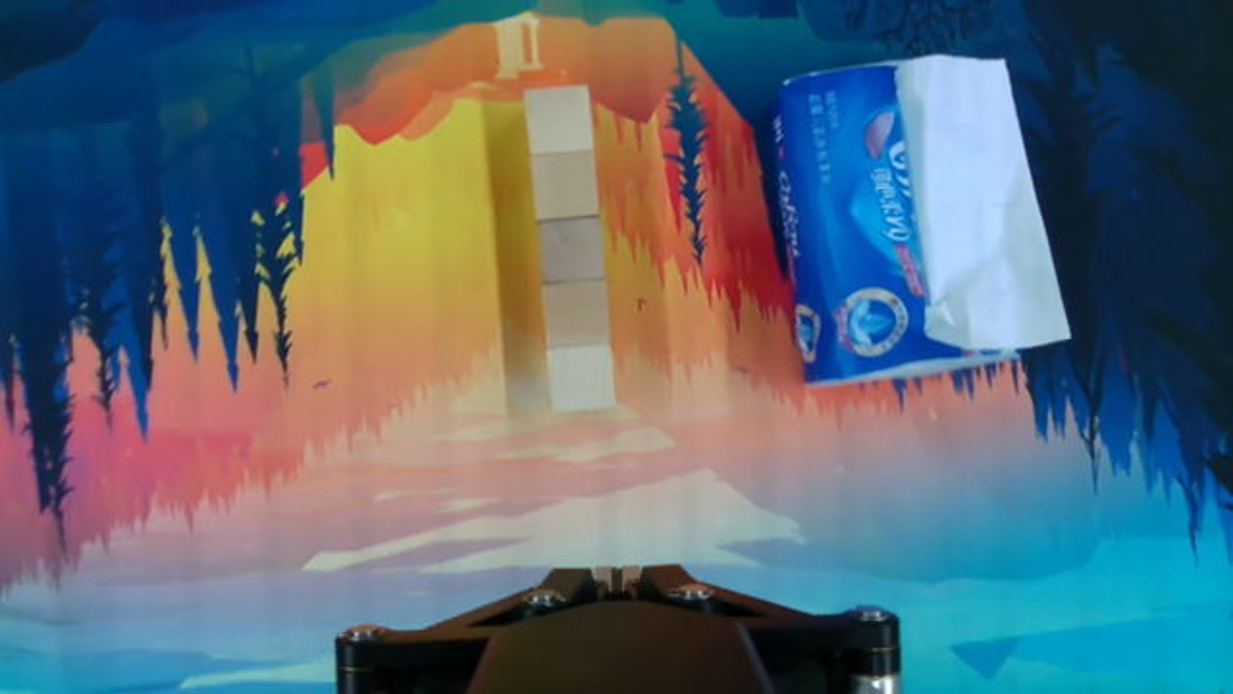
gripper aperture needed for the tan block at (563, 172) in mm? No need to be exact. 29 mm.
